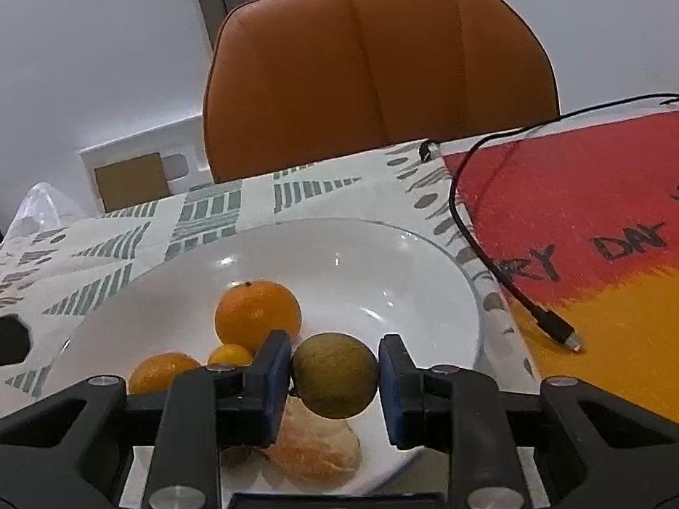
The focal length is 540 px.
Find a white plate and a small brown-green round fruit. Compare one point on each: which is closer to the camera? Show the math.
White plate: pixel (368, 280), depth ~ 27.9 cm
Small brown-green round fruit: pixel (336, 369), depth ~ 11.6 cm
Comparison: 11.6 < 27.9
Answer: small brown-green round fruit
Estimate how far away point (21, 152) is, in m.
1.68
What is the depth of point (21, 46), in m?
1.53
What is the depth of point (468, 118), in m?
0.74
